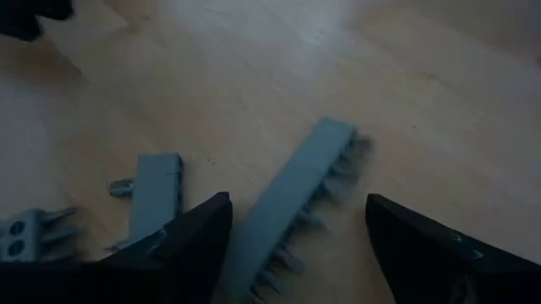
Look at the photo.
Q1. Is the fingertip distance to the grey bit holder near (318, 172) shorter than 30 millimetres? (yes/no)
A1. Yes

